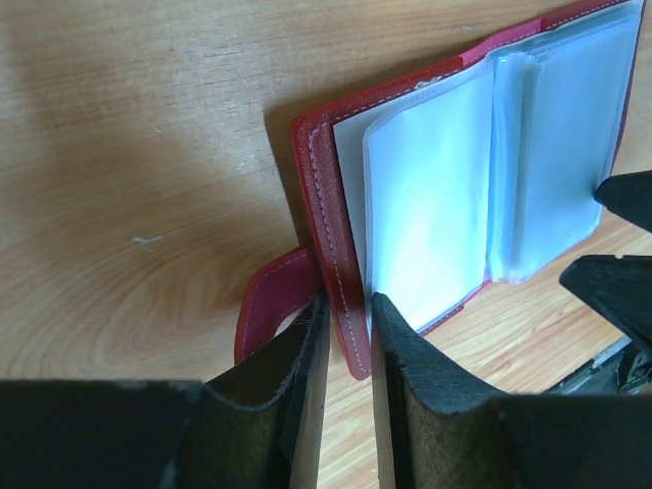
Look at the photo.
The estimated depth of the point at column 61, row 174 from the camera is 98 millimetres.
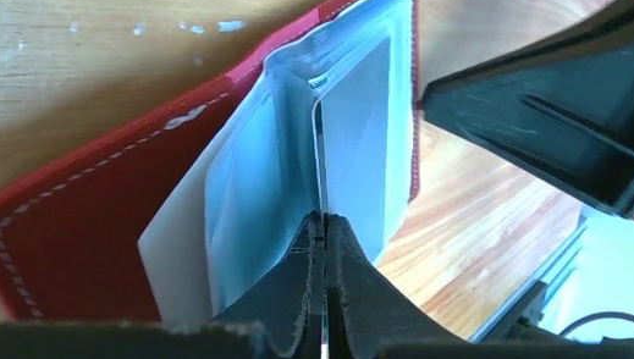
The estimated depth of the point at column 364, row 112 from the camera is 161 millimetres.
